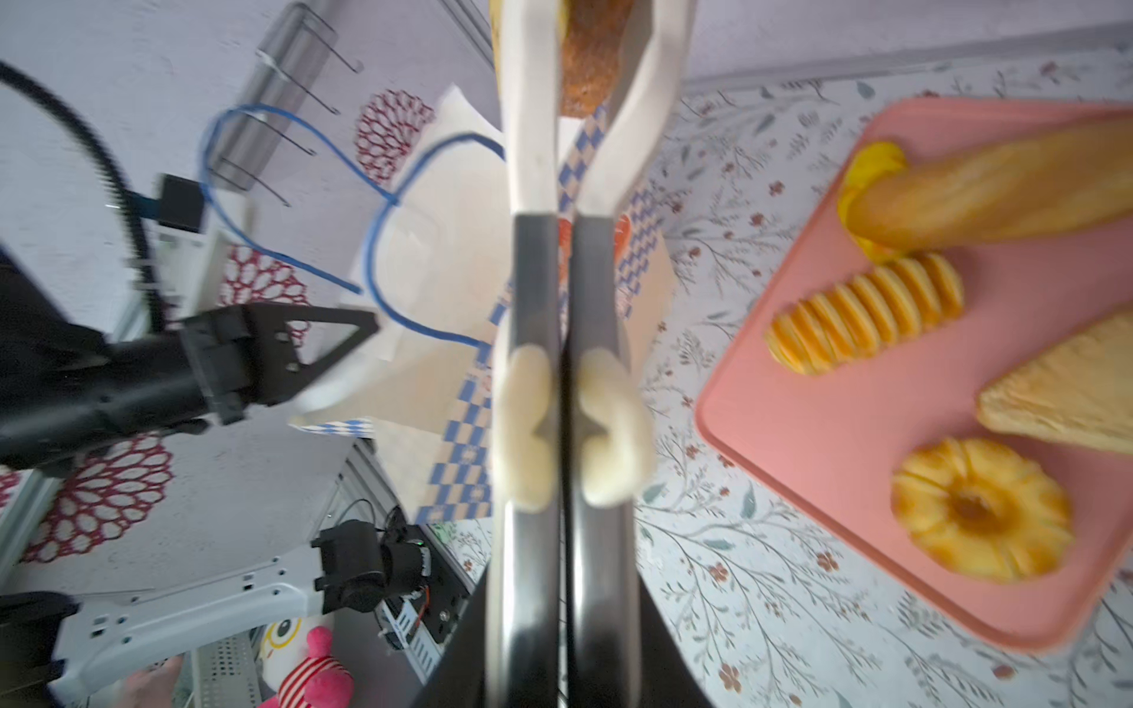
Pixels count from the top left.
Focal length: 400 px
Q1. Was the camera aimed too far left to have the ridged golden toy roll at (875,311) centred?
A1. Yes.

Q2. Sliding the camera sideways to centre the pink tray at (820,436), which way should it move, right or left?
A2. Right.

